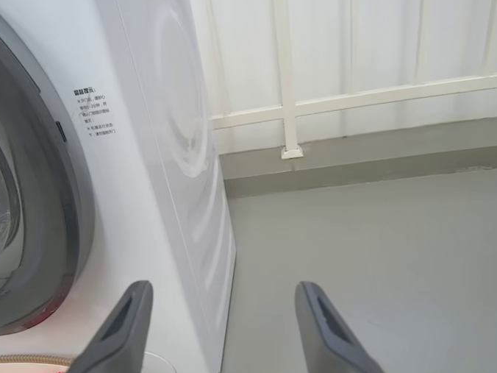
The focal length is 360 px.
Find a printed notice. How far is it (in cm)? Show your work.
Position in the image: (90, 100)
Edge pixels: (89, 87), (100, 136)
Size in the image = √((100 − 89)² + (136 − 87)²) = 50 px
True size ≈ 4.5 cm
Distance from the camera = focal length × true size ÷ size in the image = 360 × 4.5 ÷ 50 = 32.4 cm
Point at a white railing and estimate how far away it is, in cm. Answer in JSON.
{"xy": [380, 96], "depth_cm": 100.6}
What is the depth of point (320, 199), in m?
1.063
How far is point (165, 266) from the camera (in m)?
0.427
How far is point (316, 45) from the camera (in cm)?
99.9
